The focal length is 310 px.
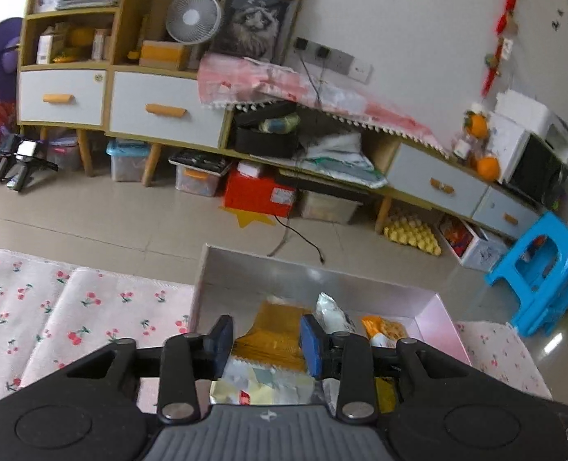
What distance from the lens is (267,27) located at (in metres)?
0.91

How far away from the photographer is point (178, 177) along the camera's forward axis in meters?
0.98

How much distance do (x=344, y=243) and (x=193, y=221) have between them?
0.51 metres

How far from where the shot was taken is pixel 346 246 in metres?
1.04

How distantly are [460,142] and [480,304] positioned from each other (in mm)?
645

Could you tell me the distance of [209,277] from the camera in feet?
0.82

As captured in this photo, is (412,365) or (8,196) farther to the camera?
(8,196)

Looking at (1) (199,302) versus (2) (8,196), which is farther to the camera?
(2) (8,196)

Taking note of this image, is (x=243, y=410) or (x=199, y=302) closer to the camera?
(x=243, y=410)

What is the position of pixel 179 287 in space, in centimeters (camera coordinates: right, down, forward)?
(-9.2, 5.0, 25.7)

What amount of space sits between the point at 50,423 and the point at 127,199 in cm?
97.4

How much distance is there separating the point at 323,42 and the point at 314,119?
0.33 metres

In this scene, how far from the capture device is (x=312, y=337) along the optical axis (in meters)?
0.11

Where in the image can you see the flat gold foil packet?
(274, 329)

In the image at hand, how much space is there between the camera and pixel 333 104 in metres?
0.86

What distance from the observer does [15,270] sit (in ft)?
0.66

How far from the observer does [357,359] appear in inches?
3.27

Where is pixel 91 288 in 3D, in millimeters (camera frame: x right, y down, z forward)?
(-165, 48, 221)
